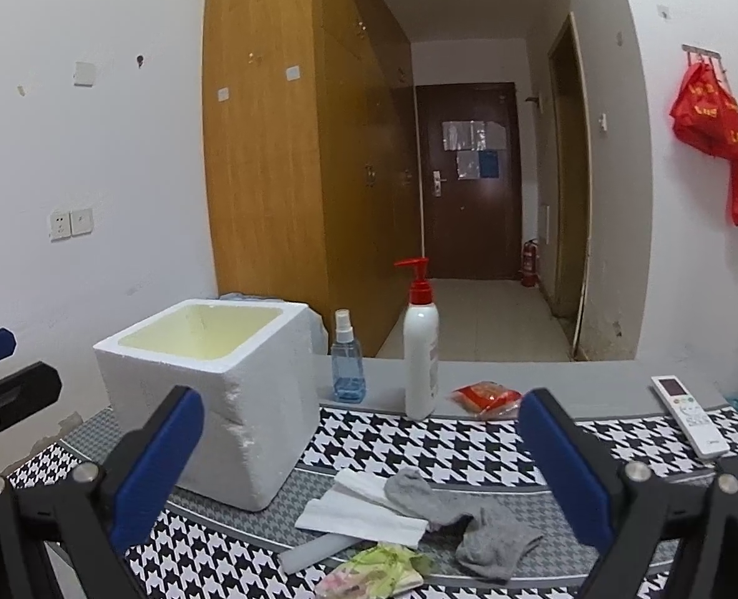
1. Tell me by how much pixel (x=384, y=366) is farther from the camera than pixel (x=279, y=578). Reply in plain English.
Estimated 0.35 metres.
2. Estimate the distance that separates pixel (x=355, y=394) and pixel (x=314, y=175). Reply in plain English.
Around 1.11 metres.
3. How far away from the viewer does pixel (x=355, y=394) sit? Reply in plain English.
Depth: 0.50 metres.
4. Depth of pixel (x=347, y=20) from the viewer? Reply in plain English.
Estimated at 1.56 metres.
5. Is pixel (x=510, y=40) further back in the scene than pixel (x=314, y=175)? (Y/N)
Y
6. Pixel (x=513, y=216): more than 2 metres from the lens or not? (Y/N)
Y
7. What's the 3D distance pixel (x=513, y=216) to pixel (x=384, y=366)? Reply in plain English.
Roughly 3.31 metres in a straight line.
